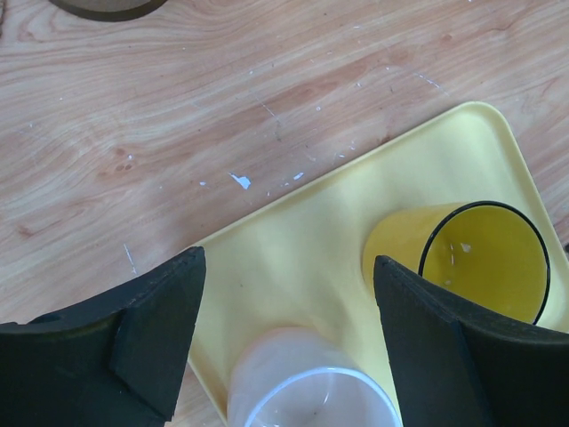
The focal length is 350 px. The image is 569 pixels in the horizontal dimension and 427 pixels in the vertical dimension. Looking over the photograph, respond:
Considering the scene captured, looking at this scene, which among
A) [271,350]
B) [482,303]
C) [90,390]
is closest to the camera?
[90,390]

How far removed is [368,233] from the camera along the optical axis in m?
0.270

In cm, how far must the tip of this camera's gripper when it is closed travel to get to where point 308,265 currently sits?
11.2

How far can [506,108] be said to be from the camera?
30.2 cm

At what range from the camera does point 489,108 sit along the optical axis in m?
0.284

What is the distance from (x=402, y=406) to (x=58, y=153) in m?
0.244

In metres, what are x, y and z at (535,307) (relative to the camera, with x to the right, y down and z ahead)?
(0.145, 0.054, 0.203)

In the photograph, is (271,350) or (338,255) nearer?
(271,350)

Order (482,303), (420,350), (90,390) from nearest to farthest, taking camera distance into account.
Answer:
(90,390) < (420,350) < (482,303)

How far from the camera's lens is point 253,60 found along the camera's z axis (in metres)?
0.255

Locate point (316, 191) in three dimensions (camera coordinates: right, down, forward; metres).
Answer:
(0.020, -0.019, 0.261)

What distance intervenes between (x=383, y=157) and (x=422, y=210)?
58 mm

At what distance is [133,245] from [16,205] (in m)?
0.076

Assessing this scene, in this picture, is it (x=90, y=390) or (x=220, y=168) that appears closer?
(x=90, y=390)

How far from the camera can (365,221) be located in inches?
10.61

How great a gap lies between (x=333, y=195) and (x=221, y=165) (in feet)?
0.282

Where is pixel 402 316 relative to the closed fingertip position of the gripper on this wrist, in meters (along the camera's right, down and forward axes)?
(0.036, 0.013, -0.040)

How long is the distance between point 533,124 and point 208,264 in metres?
0.307

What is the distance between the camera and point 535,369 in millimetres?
51

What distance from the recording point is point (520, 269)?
0.716 feet

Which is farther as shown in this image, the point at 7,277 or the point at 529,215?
the point at 529,215

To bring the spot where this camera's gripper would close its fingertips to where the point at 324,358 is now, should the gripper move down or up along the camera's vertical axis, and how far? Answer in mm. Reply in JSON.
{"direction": "down", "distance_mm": 56}

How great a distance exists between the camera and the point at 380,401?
0.179 meters

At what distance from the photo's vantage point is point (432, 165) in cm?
28.2

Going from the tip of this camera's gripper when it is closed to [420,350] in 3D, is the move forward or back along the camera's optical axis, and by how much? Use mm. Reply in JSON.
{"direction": "back", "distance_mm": 55}

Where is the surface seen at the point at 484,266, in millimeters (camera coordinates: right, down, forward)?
(140, 36, 248)

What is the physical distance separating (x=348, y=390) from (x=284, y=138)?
0.179 metres
